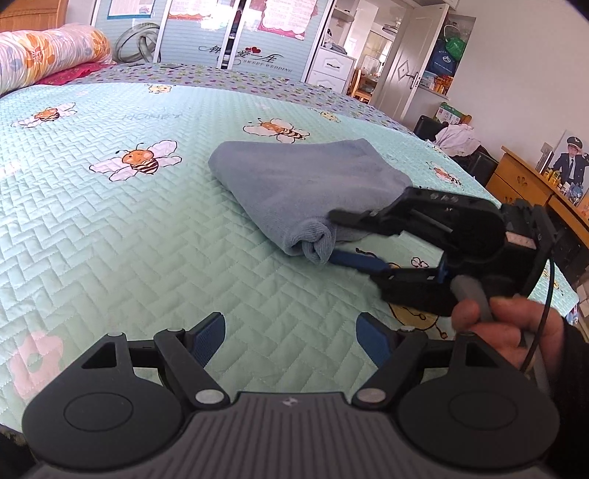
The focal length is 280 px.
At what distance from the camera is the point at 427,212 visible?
170mm

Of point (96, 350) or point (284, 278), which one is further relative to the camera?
point (284, 278)

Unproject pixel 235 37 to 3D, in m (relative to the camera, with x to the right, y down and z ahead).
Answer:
(-0.470, -1.822, 1.789)

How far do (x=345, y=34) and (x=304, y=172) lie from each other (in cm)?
304.2

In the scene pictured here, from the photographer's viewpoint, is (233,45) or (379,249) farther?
(233,45)

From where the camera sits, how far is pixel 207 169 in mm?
357

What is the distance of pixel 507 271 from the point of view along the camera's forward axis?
16.0 cm

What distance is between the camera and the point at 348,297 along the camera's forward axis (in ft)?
0.799

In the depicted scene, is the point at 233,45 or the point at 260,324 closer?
the point at 260,324

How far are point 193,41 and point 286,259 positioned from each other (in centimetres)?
245.7

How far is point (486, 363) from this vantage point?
0.222ft

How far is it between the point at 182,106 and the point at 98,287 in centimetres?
55.7

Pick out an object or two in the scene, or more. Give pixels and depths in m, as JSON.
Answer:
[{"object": "bed", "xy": [110, 228], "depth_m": 0.225}]

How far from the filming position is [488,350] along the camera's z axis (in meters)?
0.070

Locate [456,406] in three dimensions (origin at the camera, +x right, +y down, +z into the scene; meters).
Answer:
(0.040, 0.038, 0.049)

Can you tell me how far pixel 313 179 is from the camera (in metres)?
0.305

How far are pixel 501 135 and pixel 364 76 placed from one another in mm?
3011

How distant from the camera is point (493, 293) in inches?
6.30
